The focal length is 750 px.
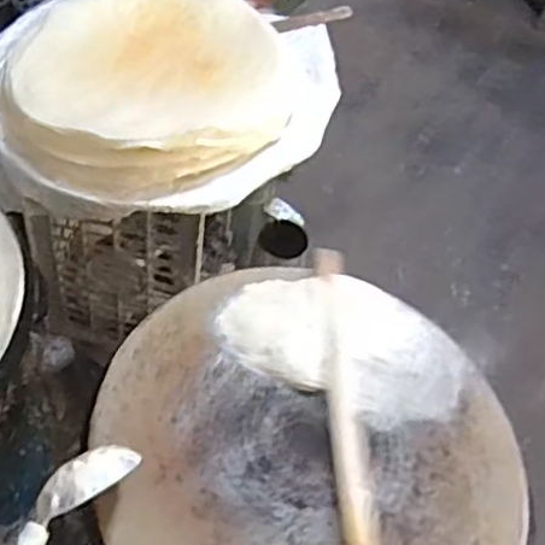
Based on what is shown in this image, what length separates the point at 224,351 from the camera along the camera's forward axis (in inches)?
29.62

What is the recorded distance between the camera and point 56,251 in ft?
3.63

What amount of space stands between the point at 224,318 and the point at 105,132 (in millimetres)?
276

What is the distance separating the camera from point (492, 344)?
185.0 cm

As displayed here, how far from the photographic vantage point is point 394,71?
2.48m

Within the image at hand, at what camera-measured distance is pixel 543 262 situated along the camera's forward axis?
1.98 m

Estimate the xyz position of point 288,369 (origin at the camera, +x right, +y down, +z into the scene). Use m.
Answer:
(0.011, 0.089, 0.741)

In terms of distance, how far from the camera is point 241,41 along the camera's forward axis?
1037 mm

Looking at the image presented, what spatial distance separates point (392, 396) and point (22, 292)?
383 mm

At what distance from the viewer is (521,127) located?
2.40 m

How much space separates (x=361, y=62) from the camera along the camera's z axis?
2.48 metres

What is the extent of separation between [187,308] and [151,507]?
201mm

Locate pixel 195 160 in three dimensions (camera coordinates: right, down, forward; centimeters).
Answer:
(-9.4, -13.5, 88.4)

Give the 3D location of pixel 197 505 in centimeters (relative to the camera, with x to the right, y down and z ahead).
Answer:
(-6.9, 19.7, 66.9)

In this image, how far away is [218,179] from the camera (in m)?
0.92
